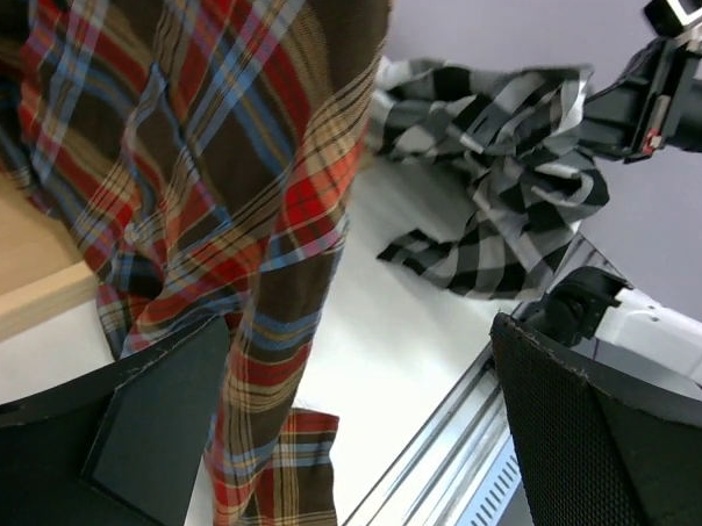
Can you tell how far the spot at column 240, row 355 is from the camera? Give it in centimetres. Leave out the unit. 25.9
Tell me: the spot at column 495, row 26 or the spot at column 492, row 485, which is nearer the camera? spot at column 492, row 485
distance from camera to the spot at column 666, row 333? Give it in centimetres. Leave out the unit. 50.5
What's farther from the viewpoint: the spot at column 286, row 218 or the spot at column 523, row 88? spot at column 523, row 88
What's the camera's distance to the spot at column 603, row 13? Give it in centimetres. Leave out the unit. 68.1
